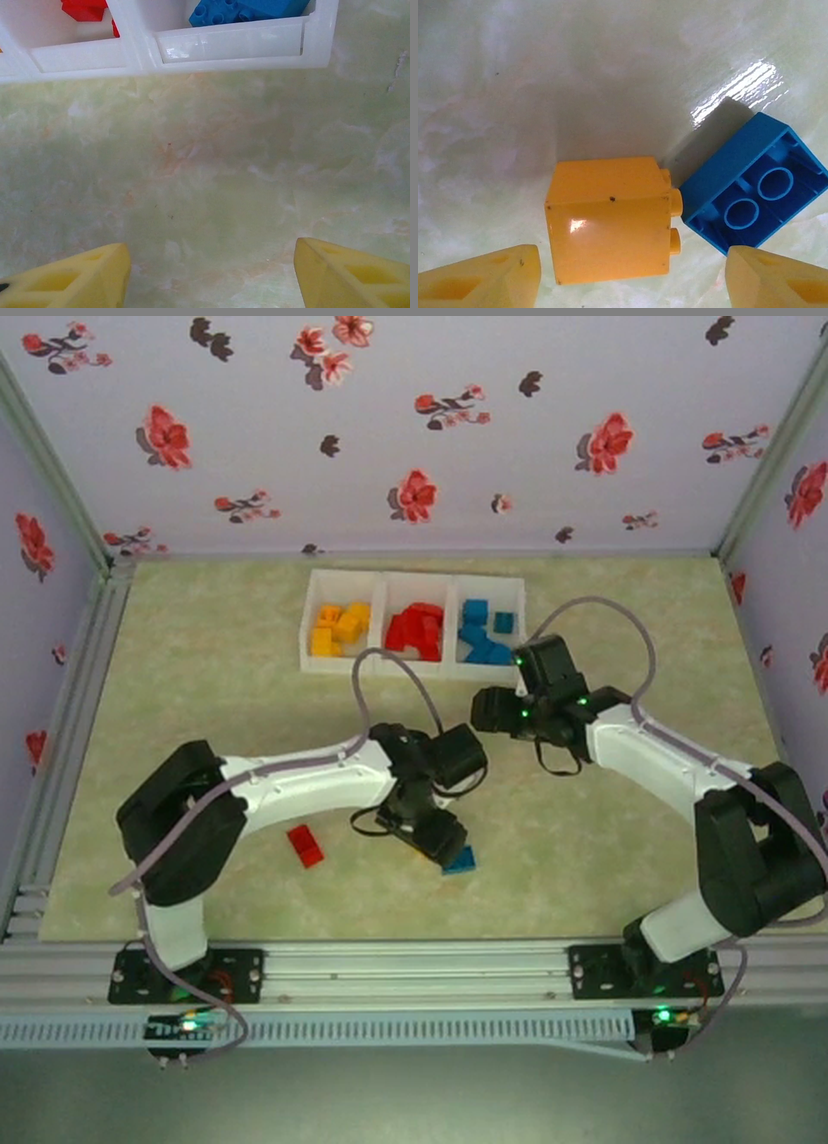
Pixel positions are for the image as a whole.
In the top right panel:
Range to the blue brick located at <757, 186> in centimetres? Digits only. 10.4
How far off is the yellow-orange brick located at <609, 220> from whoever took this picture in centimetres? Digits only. 9.3
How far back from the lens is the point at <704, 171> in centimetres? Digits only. 11.4
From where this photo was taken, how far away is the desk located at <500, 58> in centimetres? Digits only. 10.1
